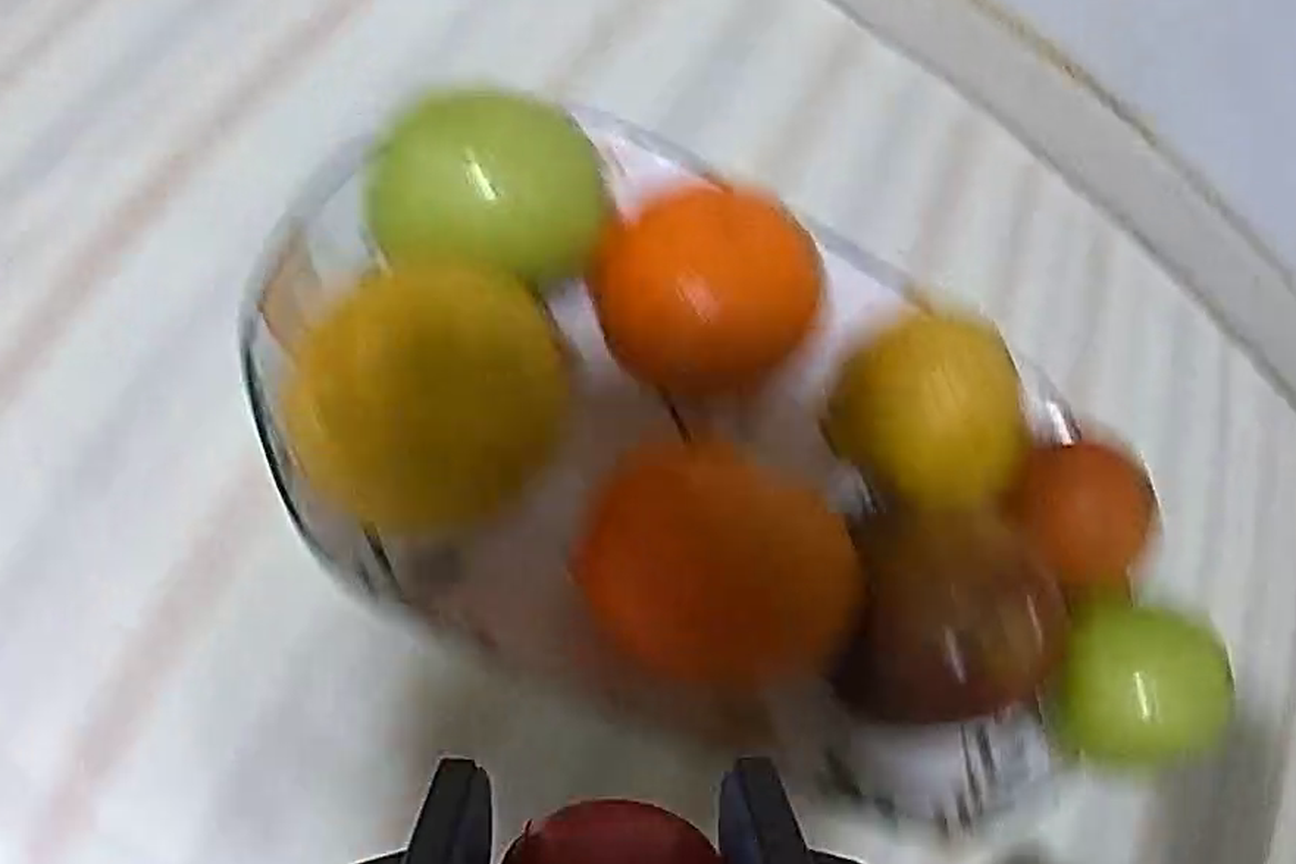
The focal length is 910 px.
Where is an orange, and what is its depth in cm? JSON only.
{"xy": [719, 573], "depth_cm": 19.1}
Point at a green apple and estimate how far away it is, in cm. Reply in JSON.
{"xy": [482, 175], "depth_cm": 20.0}
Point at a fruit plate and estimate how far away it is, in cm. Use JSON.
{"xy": [498, 587], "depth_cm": 22.3}
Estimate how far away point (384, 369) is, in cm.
17.7
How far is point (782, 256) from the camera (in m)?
0.227
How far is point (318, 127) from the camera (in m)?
0.256
